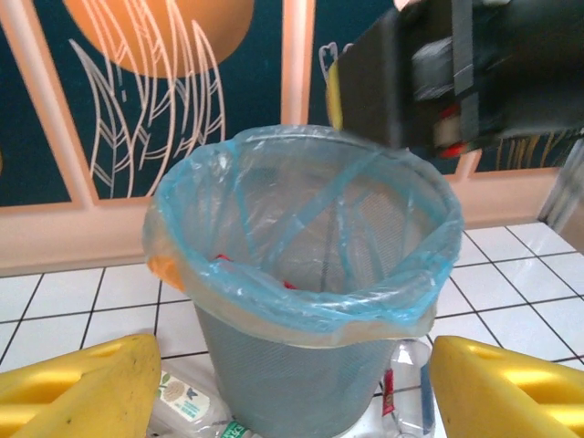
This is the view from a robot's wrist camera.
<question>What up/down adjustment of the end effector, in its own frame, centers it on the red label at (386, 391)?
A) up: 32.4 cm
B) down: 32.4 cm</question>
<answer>B</answer>
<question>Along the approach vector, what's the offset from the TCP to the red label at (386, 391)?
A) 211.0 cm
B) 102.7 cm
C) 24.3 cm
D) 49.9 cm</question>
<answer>C</answer>
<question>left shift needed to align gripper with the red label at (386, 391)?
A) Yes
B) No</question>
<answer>B</answer>
